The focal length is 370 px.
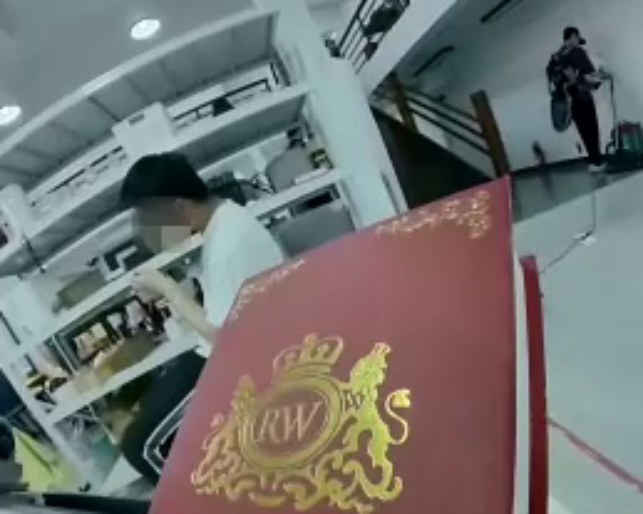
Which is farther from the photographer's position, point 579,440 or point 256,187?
point 256,187

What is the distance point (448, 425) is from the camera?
82 millimetres

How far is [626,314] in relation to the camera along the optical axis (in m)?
1.36

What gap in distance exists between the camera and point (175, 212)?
3.779 feet

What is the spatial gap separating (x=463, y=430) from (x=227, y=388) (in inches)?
3.54

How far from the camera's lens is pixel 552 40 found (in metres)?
4.04

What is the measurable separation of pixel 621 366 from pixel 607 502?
63.1 centimetres

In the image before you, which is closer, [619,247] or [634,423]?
[634,423]

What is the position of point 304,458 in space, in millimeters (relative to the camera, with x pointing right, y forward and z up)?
(-6, 98, -57)

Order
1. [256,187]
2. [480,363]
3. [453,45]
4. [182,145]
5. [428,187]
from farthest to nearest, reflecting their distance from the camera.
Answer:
[453,45] > [428,187] > [256,187] > [182,145] > [480,363]

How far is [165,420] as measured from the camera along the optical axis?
984 millimetres

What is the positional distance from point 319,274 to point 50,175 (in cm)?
255.8

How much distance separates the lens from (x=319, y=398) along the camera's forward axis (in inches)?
4.28

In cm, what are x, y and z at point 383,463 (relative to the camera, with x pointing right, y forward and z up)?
(1.5, 8.5, -5.2)

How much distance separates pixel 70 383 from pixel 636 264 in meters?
3.11

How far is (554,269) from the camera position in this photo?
2197 mm

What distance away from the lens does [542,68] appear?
14.303ft

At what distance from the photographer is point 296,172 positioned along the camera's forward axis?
6.417 ft

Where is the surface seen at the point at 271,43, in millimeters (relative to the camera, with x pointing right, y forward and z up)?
(-287, 2084, 1183)

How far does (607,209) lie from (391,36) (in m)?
4.22

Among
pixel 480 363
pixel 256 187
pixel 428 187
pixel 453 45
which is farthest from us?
pixel 453 45

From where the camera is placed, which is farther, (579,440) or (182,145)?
(182,145)

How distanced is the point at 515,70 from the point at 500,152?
1.36 metres
